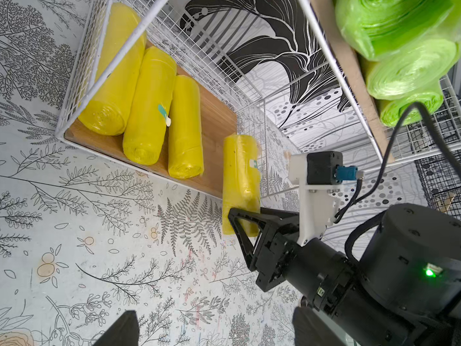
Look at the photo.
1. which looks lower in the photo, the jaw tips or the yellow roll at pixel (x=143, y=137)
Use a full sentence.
The jaw tips are lower in the photo.
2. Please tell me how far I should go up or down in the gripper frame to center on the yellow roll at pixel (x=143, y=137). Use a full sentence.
The up/down offset of the yellow roll at pixel (x=143, y=137) from the tool axis, in the tool frame, is 3.0 cm up.
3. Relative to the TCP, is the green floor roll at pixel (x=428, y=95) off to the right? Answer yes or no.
yes
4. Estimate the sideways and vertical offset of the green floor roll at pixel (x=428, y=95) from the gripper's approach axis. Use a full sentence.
The sideways and vertical offset from the gripper's axis to the green floor roll at pixel (x=428, y=95) is 17.5 cm right and 7.4 cm up.
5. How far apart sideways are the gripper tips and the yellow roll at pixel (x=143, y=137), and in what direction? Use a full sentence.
I need to move sideways to line up with the yellow roll at pixel (x=143, y=137), and the move is 7.7 cm left.
